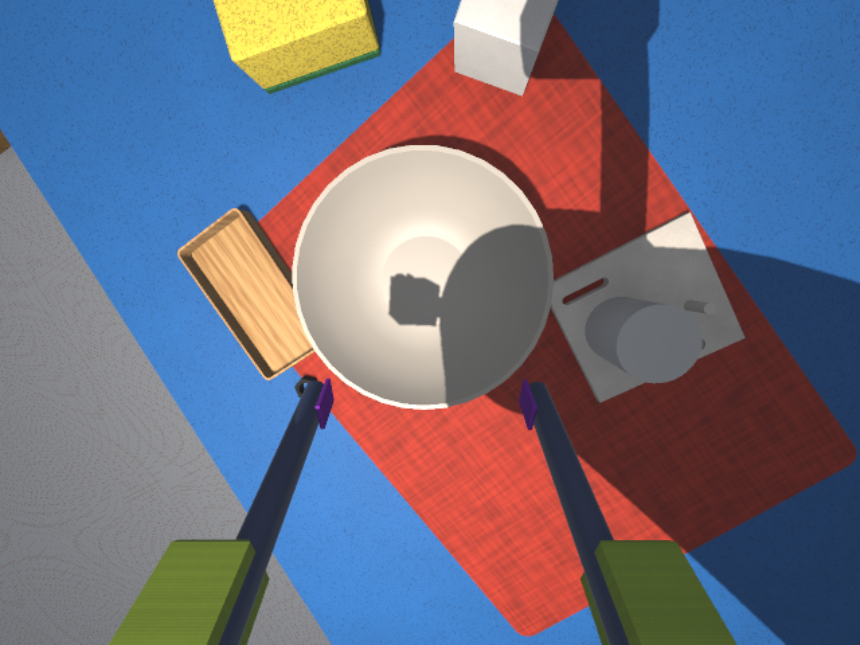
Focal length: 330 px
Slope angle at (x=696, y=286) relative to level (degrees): 0 deg
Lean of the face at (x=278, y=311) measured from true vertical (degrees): 90 deg
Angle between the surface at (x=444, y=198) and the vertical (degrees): 45 deg
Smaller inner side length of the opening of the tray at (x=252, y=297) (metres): 0.06 m
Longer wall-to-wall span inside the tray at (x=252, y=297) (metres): 0.12 m
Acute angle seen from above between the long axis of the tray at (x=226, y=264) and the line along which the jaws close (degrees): 57 deg
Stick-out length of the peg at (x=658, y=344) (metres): 0.05 m
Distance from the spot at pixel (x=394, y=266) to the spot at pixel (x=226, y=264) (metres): 0.13 m
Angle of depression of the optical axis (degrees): 80 deg
